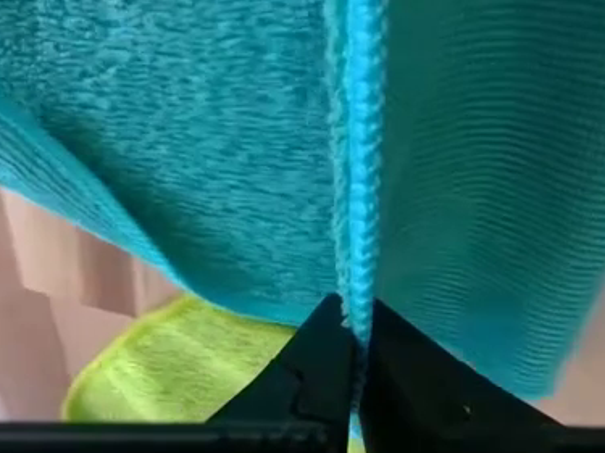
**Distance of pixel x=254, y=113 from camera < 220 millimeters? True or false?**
true

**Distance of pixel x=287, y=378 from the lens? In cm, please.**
6.9 centimeters

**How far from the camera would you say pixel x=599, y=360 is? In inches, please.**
5.9 inches

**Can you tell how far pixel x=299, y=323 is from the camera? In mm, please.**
154 millimeters

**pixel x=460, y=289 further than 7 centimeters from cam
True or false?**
true

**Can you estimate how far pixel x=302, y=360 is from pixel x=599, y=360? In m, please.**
0.117 meters

